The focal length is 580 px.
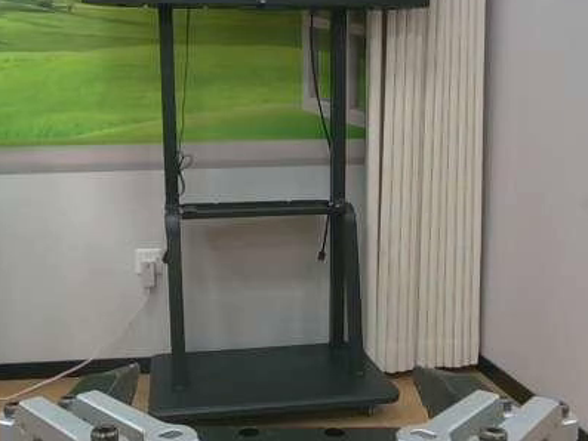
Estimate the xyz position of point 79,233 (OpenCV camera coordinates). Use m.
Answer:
(-0.701, 0.041, 1.845)

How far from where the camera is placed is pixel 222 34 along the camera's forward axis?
6.025 feet

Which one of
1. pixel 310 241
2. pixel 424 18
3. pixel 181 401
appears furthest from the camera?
pixel 310 241

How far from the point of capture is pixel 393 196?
1856 mm

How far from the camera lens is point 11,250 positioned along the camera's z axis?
1814 millimetres

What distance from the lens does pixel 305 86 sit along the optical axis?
1.907 m

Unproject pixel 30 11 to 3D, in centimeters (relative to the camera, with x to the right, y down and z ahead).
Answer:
(-80.2, -63.9, 172.7)

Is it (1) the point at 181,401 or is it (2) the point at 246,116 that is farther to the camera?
(2) the point at 246,116

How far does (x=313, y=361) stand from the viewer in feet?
6.077

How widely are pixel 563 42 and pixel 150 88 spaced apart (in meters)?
1.176

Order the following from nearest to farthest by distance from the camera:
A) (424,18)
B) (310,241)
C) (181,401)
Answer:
(181,401) → (424,18) → (310,241)

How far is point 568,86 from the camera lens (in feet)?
5.085

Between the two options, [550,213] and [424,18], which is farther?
[424,18]

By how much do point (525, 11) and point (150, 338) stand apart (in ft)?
5.014

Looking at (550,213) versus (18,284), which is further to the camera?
(18,284)

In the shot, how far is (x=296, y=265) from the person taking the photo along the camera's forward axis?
1.989 meters

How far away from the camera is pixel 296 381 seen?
1709 millimetres

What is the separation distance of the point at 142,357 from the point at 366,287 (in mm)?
781

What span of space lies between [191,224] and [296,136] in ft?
1.476

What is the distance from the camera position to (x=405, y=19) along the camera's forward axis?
1.795 meters

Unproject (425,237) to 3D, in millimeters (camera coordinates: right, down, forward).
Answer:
(418, 56, 1893)

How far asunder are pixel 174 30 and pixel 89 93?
0.330 metres

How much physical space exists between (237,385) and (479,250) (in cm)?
89.1
